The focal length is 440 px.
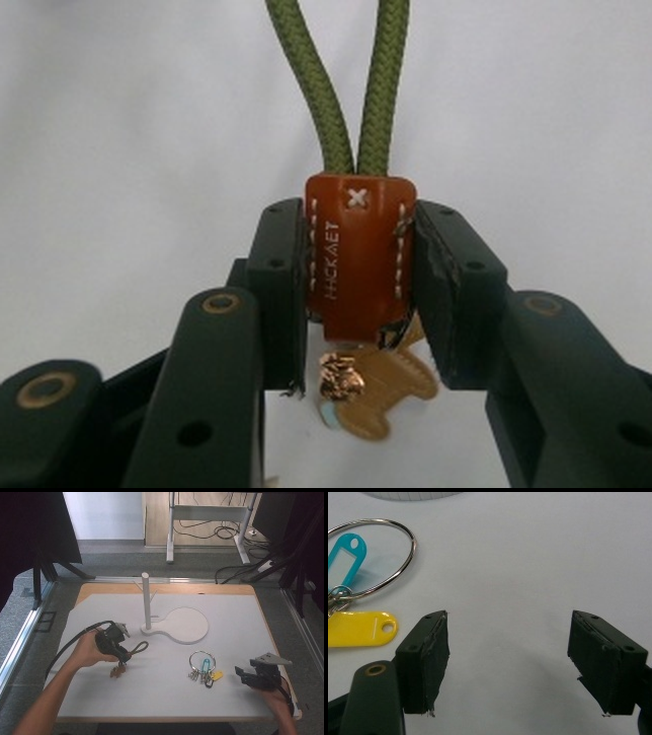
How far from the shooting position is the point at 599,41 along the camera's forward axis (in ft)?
0.597

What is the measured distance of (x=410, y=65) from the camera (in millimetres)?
173

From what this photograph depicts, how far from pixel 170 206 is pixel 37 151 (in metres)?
0.050

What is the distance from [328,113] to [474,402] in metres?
0.128

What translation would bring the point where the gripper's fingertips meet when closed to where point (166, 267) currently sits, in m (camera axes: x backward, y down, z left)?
(-0.053, 0.013, 0.064)

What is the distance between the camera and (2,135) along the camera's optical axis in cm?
15.6

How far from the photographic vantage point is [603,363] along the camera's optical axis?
2.43 inches

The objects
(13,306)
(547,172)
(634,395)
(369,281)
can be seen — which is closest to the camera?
(634,395)

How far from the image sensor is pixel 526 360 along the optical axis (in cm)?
6.6

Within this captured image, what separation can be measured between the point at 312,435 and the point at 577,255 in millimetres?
126

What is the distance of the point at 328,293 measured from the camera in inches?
3.68

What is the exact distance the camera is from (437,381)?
0.165 metres

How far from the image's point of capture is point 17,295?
6.09 inches

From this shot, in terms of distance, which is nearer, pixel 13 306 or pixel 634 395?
pixel 634 395

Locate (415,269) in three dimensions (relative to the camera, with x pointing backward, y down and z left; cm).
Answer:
(-9.7, 0.6, -2.0)

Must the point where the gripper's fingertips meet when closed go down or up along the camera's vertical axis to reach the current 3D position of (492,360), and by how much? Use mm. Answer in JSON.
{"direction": "down", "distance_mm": 26}

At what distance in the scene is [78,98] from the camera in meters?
0.160

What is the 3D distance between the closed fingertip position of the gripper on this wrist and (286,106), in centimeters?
7.9

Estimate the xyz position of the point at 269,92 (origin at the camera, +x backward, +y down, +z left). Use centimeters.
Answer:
(-16.7, -5.7, 2.1)

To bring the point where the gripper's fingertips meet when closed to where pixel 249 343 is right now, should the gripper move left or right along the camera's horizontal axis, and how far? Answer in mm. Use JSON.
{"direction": "left", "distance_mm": 17}

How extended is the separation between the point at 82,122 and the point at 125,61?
1.07 inches

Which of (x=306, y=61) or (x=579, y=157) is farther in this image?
(x=579, y=157)

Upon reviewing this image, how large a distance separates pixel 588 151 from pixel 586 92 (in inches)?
0.97

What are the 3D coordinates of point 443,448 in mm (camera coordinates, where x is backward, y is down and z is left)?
(-168, 78, -45)

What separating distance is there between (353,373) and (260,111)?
0.103 metres

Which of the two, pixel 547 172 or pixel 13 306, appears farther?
pixel 547 172

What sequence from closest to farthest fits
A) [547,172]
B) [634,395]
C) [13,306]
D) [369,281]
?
[634,395] < [369,281] < [13,306] < [547,172]
